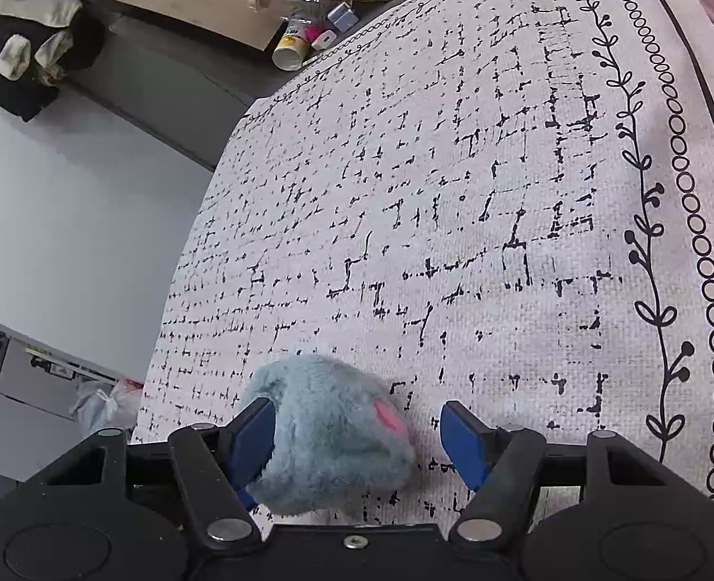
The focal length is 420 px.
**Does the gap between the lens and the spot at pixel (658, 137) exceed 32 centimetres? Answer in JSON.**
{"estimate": false}

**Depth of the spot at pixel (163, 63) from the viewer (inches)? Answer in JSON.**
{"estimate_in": 45.4}

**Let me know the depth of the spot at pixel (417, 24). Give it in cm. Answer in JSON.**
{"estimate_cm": 38.3}

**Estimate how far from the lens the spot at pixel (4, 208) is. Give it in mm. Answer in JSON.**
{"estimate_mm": 1050}

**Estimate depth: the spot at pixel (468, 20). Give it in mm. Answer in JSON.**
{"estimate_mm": 321}

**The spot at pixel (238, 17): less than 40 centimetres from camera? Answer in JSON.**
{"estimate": false}

